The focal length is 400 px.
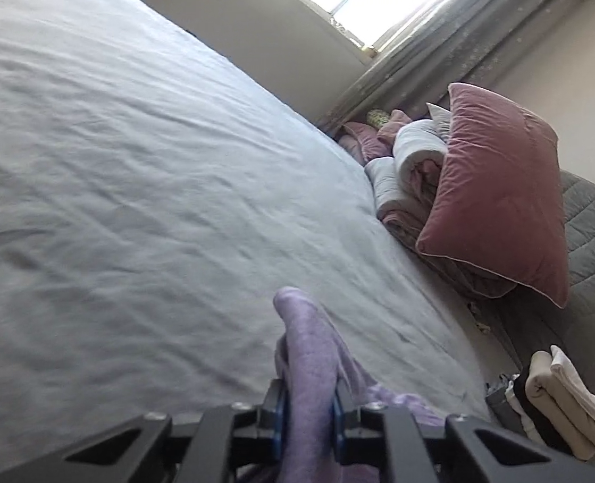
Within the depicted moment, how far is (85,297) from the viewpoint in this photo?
21.7 cm

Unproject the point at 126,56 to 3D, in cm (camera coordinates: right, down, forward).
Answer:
(-30.9, -34.6, 62.3)

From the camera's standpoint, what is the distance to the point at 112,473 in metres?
0.059

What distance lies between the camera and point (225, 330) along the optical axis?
291 millimetres

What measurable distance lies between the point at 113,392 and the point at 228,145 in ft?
1.634

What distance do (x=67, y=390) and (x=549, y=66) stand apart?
2719 millimetres

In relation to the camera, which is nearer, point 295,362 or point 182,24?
point 295,362

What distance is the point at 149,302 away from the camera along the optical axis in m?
0.255

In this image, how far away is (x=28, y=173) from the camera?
0.824ft

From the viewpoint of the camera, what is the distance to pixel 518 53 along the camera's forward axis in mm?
2203

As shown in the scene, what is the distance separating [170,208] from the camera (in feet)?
1.194

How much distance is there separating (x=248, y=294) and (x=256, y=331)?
0.043m

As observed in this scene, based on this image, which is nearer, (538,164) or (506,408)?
(506,408)

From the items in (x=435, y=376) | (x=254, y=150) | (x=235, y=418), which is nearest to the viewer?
(x=235, y=418)

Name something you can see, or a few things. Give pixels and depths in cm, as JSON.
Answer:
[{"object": "lilac garment", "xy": [308, 362], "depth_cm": 14.7}]

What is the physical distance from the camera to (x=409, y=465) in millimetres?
67

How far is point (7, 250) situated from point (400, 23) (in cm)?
274.2

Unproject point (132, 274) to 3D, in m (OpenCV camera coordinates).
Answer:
(-0.116, 0.021, 0.262)
